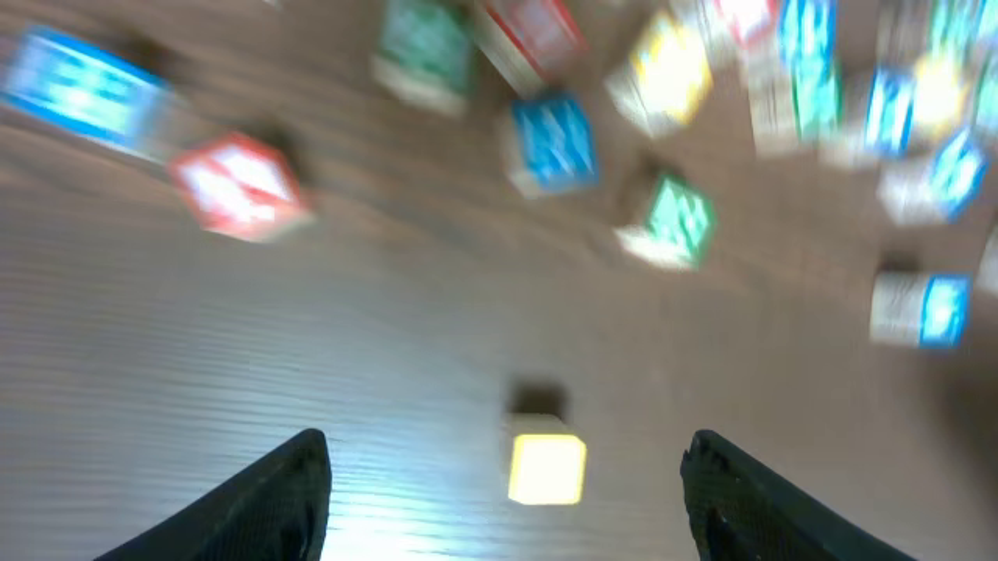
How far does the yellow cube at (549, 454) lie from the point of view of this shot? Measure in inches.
9 in or so.
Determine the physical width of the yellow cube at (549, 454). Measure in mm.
Roughly 33 mm.
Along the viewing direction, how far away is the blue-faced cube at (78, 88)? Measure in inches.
About 7 in.
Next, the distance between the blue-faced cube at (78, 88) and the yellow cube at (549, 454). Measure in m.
It comes to 0.23 m.
